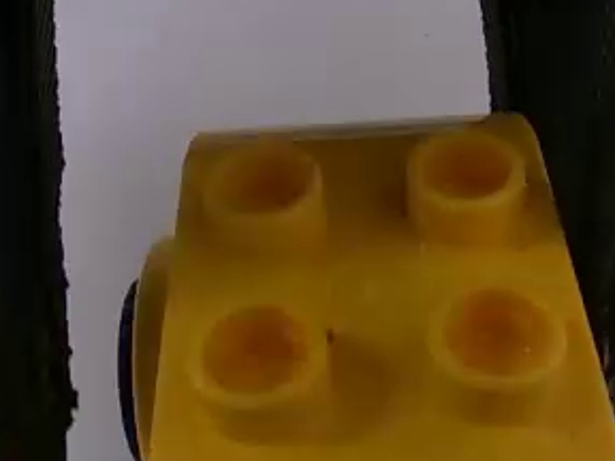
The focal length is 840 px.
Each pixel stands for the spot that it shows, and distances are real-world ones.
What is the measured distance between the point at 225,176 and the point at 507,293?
0.027 metres

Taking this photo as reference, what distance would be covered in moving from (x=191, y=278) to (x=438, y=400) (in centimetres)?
2.3

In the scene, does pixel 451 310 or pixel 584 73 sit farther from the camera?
pixel 584 73

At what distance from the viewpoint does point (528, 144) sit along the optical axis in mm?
80

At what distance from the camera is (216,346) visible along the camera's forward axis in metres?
0.065

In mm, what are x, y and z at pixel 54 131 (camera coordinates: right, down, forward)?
(-28, -11, 97)

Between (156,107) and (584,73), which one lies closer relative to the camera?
(584,73)

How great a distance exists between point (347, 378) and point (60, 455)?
36 mm

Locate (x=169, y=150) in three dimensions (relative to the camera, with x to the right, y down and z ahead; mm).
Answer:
(-26, -15, 164)

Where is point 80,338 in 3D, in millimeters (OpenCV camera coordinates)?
(-36, 17, 136)

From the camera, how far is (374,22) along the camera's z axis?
18.8cm

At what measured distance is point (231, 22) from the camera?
19.2 centimetres

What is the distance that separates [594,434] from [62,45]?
0.520 feet

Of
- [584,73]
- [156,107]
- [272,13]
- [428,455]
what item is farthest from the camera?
[272,13]

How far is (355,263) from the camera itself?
0.071m

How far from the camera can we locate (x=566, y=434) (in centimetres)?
6.0

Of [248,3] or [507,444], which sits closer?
[507,444]

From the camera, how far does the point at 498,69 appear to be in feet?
0.330

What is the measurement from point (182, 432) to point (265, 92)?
11.9 centimetres

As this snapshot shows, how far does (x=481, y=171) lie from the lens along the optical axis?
0.075 meters

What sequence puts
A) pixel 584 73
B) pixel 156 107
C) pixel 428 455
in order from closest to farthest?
pixel 428 455
pixel 584 73
pixel 156 107

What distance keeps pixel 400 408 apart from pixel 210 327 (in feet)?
0.052

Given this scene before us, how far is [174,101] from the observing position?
174mm
